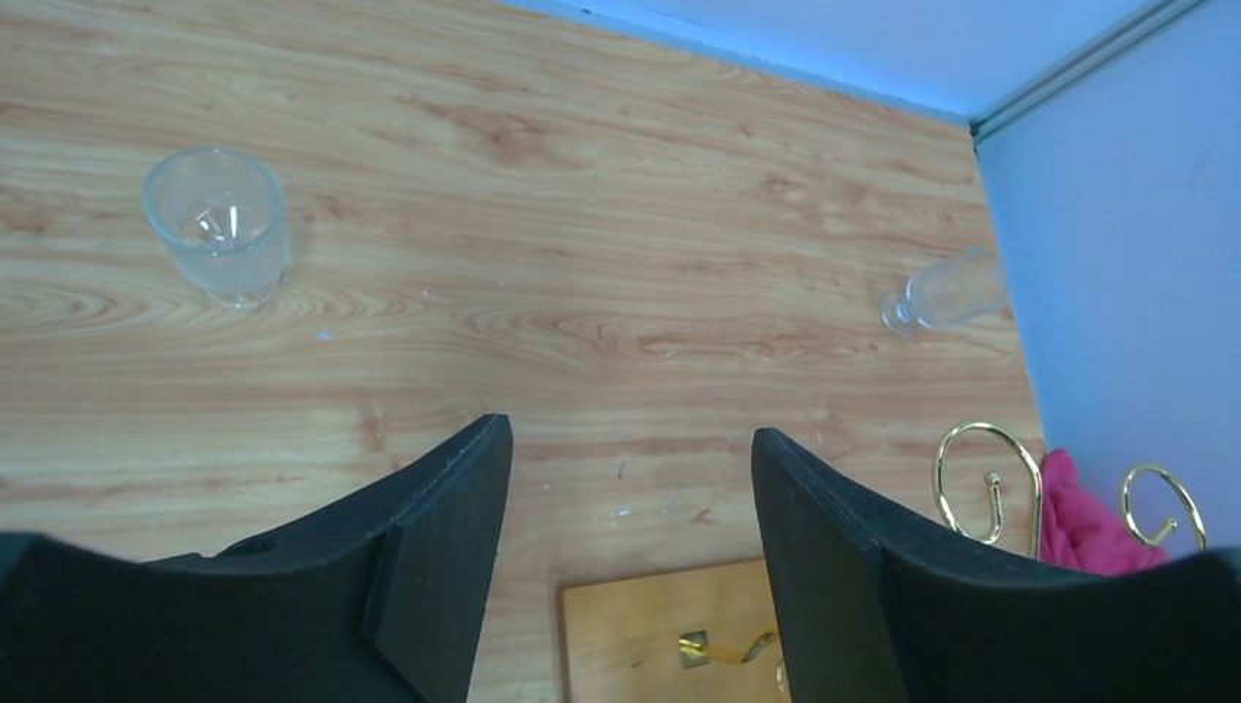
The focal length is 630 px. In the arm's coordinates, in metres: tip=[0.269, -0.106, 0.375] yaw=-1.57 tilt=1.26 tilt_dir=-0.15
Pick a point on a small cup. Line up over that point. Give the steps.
Small cup: at (212, 204)
Spot straight below the gripper: (431, 536)
Gap right in the image ≈ -0.171 m
Gap up in the image ≈ 0.195 m
Image right, in the arm's axes = (cos(yaw), sin(yaw)) = (cos(-1.57), sin(-1.57)) = (0.001, -1.000)
Image up, in the arm's axes = (-sin(yaw), cos(yaw)) = (1.000, 0.001)
Move = gap right · image right + gap up · image up = -0.171 · (0.001, -1.000) + 0.195 · (1.000, 0.001) = (0.195, 0.171) m
Target = tip + move = (0.269, -0.106) + (0.195, 0.171) = (0.464, 0.065) m
Distance to move = √(0.195² + 0.171²) = 0.259 m
Lined up before the move (within 0.02 m)? 0.259 ≥ 0.02, so no
